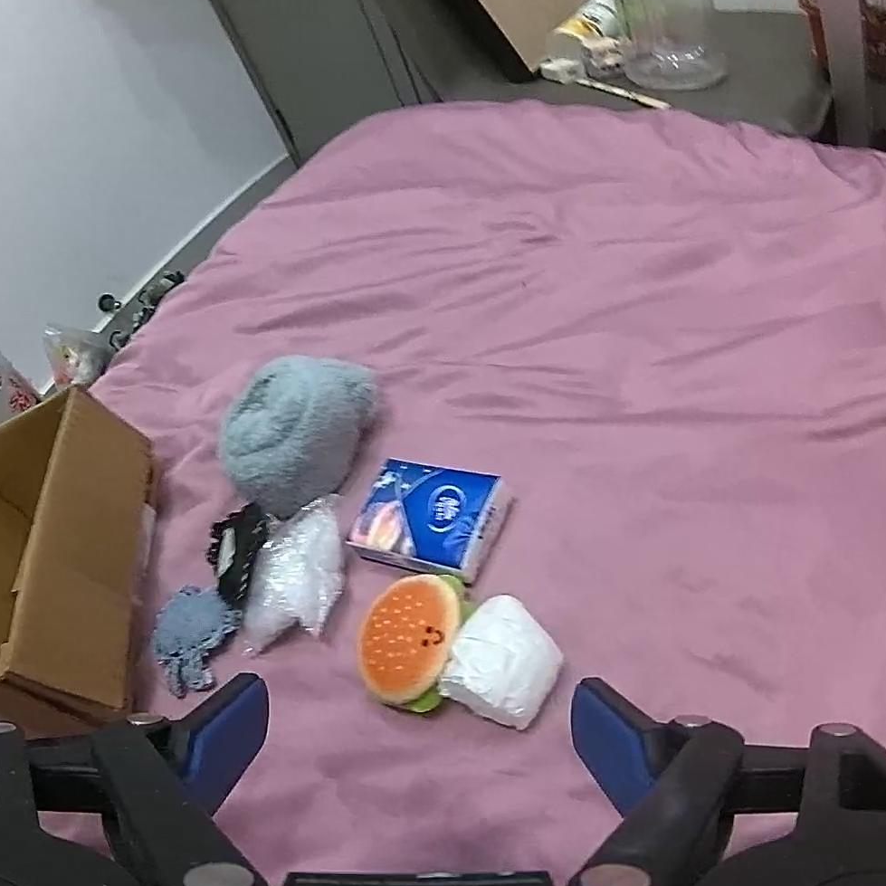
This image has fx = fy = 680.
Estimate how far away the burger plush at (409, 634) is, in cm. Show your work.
Physical size ≈ 6.0 cm
Opposite edges: (389, 704), (427, 575)
Apparent size = √((427 − 389)² + (704 − 575)²) = 134 px
Depth = focal length × physical size / apparent size = 680 × 6.0 / 134 = 30.4 cm
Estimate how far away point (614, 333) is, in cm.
38.7
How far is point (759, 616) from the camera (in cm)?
27.0
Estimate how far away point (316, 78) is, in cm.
135.2
